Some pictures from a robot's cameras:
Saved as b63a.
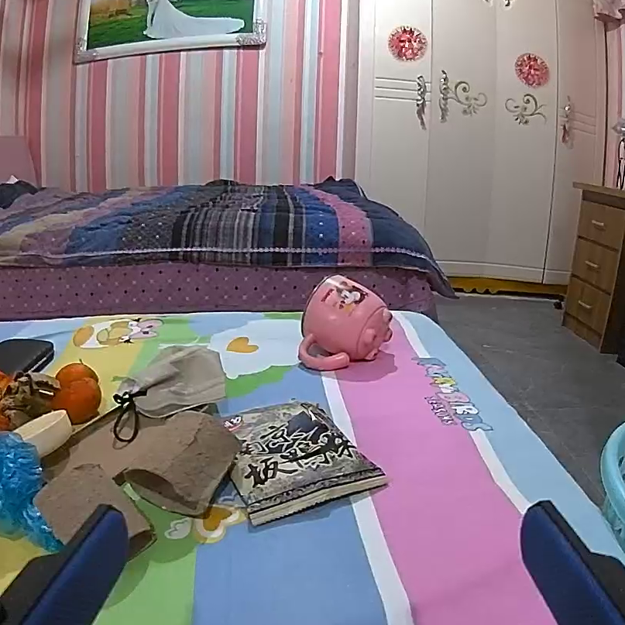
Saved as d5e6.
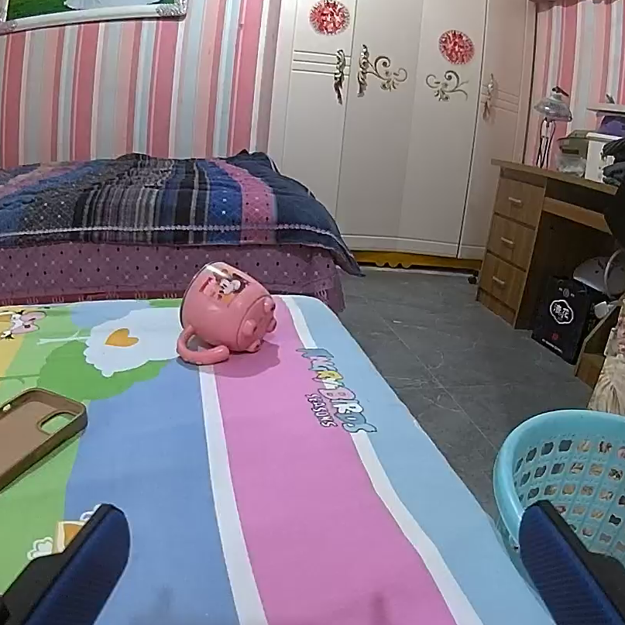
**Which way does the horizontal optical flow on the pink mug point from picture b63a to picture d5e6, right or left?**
Left.

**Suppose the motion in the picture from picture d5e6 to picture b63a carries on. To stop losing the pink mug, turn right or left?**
Right.

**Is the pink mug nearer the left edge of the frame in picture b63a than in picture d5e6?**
No.

